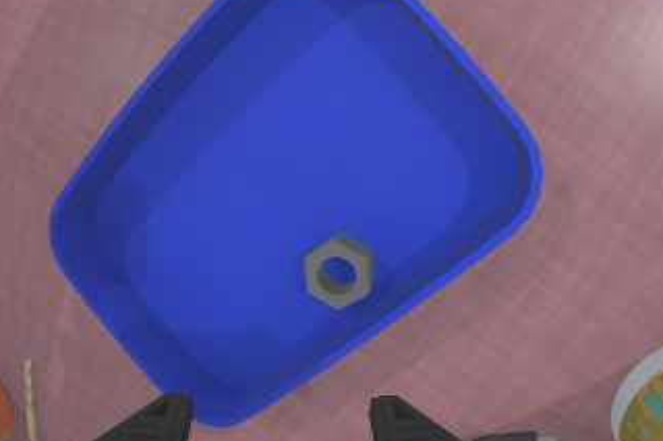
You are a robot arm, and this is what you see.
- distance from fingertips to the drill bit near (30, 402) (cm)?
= 28
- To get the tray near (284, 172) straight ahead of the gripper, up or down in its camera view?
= up
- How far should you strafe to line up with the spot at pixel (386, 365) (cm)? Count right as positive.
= 4
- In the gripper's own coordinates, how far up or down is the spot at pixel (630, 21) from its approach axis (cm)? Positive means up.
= 10
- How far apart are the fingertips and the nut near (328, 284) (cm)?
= 10
